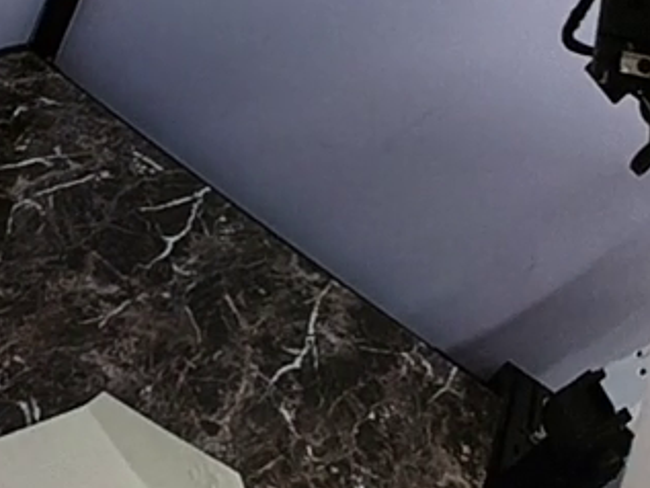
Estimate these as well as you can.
Which lies at a shorter distance from the camera: the surface at [603, 267] or the surface at [119, 236]? surface at [119, 236]
Checking: how far is the surface at [19, 122] from the surface at [119, 236]? (in centimeters) Leave out the unit. 18.2
Any idea how far the surface at [417, 380] is from the surface at [489, 474]? (in centimeters) Leave out the unit. 12.4
